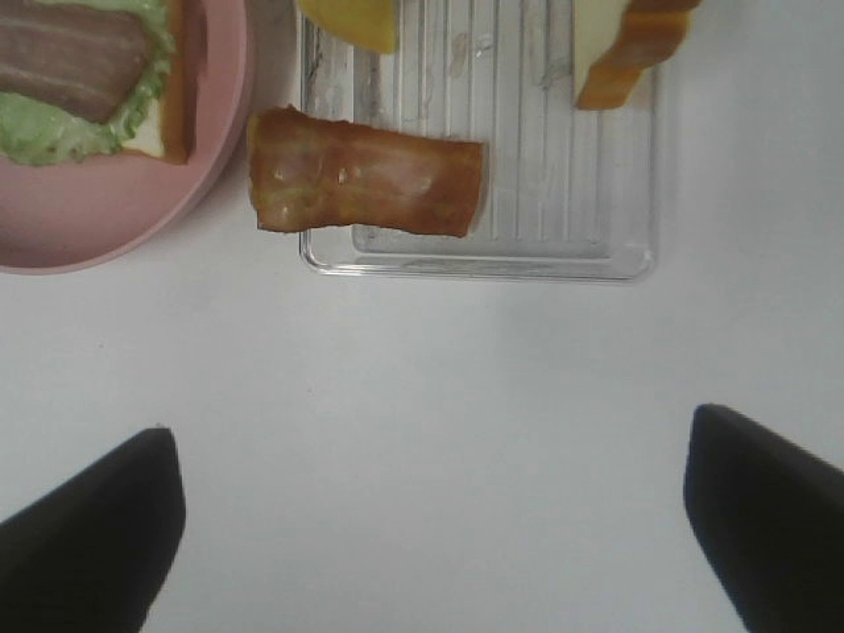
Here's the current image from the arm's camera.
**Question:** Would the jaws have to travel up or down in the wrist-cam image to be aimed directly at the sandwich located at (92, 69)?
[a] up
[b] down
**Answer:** a

